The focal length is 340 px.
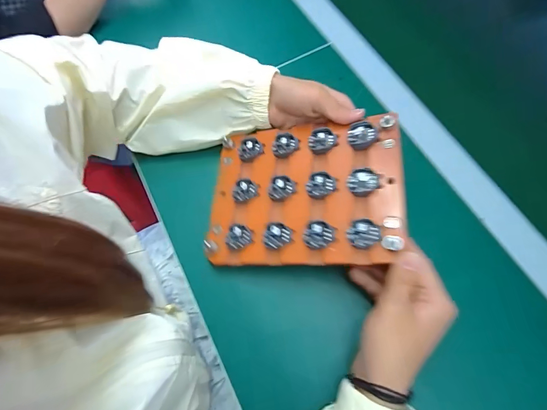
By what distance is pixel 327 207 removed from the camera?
31.5cm

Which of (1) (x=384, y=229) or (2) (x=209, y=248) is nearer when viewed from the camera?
(1) (x=384, y=229)

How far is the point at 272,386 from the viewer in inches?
11.59

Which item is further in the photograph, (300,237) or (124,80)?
(124,80)

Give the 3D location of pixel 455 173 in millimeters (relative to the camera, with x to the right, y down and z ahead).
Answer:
(205, -35, 371)

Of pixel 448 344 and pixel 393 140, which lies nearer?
pixel 393 140

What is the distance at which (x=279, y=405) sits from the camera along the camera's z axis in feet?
0.939

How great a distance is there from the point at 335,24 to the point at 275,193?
307mm

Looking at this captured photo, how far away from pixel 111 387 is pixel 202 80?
279mm

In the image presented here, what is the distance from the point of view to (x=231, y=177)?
37.0 cm

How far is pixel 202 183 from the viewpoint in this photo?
0.383 m

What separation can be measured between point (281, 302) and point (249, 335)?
43 millimetres

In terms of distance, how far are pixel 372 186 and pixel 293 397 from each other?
198 millimetres

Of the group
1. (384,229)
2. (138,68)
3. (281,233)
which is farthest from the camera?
(138,68)

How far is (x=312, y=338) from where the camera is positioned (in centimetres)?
31.2

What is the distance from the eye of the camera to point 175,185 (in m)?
0.387

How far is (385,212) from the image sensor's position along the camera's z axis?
0.292 m

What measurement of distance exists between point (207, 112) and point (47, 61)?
0.503 feet

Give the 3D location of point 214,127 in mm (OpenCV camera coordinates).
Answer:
(-66, -87, 377)

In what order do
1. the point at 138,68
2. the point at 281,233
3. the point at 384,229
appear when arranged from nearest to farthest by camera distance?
1. the point at 384,229
2. the point at 281,233
3. the point at 138,68

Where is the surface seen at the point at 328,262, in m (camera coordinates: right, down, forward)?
(0.048, 0.051, 0.295)

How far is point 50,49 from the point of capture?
33.0 centimetres

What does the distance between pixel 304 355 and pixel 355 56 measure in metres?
0.382
